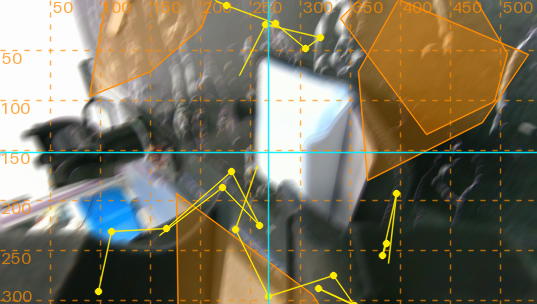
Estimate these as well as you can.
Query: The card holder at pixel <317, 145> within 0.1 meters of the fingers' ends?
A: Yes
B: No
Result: A
